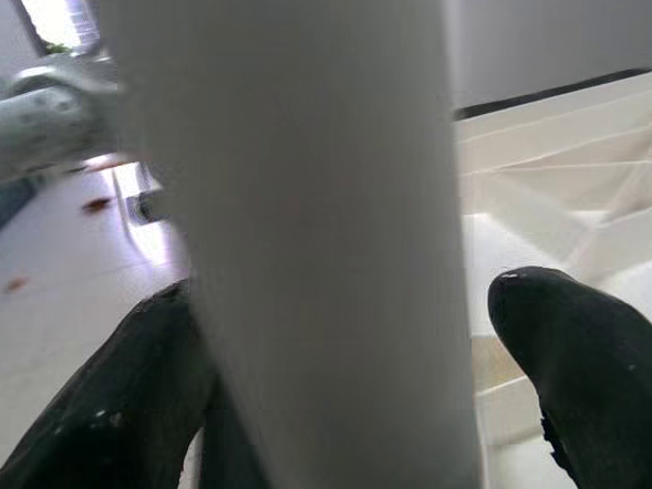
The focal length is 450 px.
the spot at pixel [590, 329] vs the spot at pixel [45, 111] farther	the spot at pixel [45, 111]
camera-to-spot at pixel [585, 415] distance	3 in
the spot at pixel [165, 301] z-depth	3 in
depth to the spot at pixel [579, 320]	3 in
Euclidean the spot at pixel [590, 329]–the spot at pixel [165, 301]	3 in
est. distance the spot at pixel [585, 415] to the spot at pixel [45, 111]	12 in
